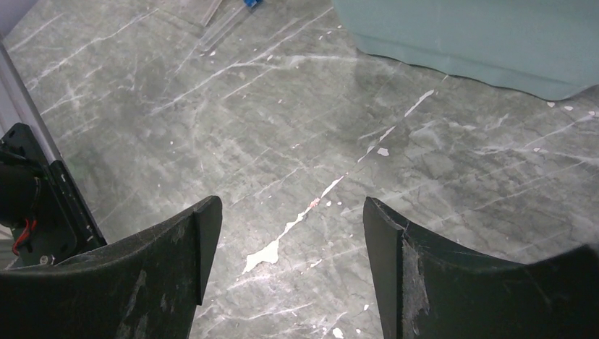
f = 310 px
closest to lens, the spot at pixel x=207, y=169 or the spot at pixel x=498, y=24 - The spot at pixel x=498, y=24
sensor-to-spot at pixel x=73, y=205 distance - 0.340 m
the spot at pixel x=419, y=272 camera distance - 0.077 m
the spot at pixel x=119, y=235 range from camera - 0.316 m
